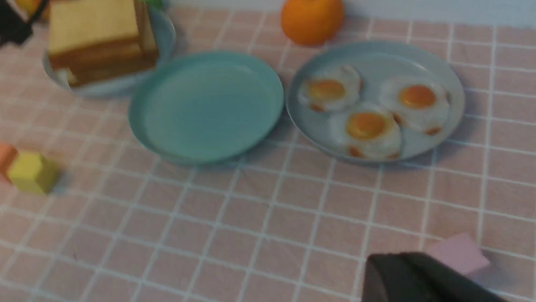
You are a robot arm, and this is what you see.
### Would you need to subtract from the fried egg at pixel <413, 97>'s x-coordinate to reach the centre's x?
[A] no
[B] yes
B

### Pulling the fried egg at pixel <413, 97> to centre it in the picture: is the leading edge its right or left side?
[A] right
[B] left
B

